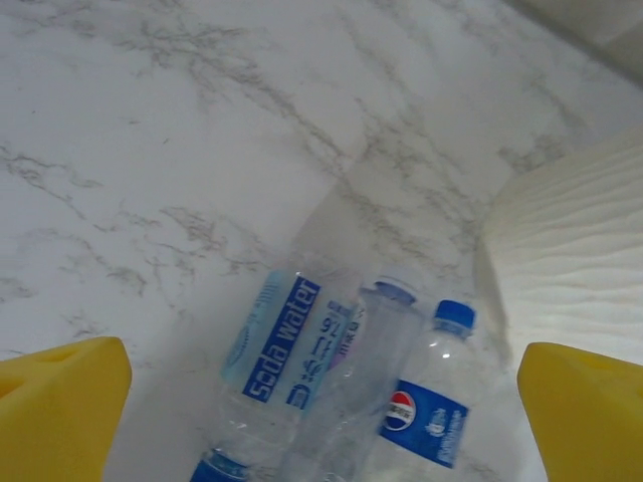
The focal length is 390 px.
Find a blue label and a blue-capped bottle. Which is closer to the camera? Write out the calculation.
Blue label: pixel (425, 421), depth ≈ 26.0 cm
Blue-capped bottle: pixel (279, 356), depth ≈ 23.1 cm
Comparison: 23.1 < 26.0
Closer: blue-capped bottle
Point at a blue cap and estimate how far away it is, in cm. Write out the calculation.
Position in the image: (449, 310)
Edge pixels: (438, 307), (473, 319)
Size in the image = √((473 − 438)² + (319 − 307)²) = 37 px
Actual size ≈ 2.8 cm
Depth = focal length × actual size / size in the image = 390 × 2.8 / 37 = 29.5 cm
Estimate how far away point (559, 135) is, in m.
0.416
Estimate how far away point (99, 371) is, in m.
0.084
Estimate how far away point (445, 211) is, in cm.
35.3
